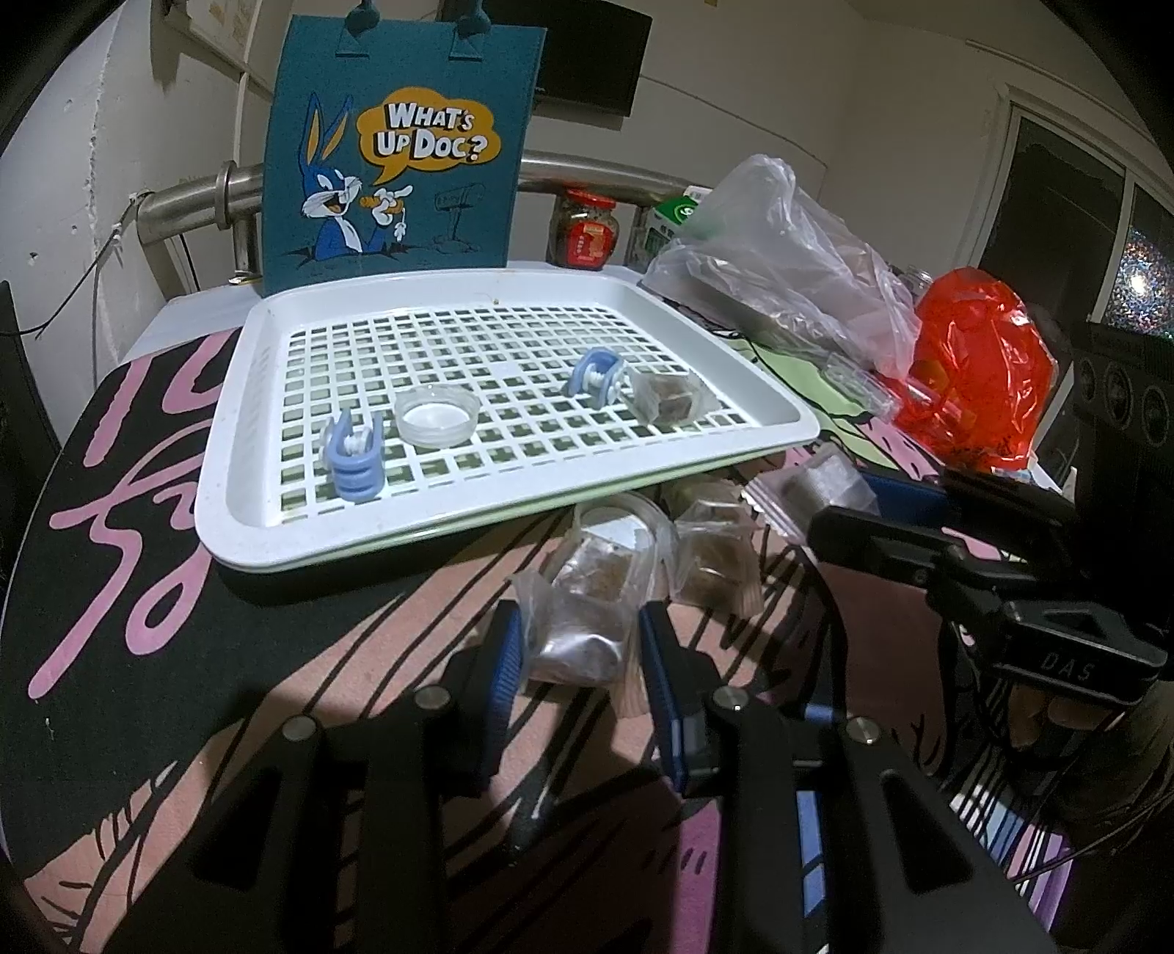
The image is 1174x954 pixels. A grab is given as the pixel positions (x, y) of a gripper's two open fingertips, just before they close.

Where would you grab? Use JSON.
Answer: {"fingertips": [[372, 420], [502, 418]]}

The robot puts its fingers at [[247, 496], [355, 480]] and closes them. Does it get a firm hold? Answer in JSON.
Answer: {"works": false, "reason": "finger_hits_object"}

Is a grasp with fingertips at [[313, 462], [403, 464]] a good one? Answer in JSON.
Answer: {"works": true}

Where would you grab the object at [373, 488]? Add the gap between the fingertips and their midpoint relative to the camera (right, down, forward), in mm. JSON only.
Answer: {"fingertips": [[303, 470], [412, 453]], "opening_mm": 48, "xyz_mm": [-94, -14, 172]}

